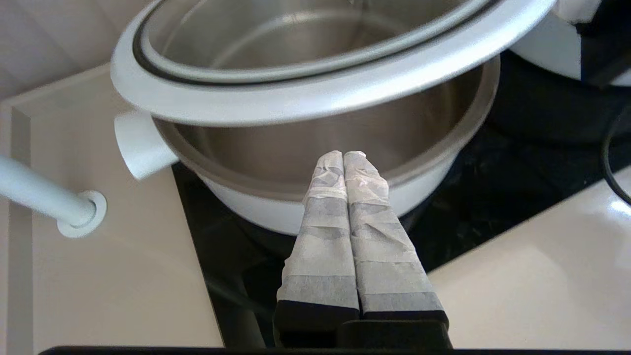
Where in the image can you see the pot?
(256, 216)

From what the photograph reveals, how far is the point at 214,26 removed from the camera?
35.4 cm

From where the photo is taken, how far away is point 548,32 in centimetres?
35.2

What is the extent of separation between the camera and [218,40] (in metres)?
0.36
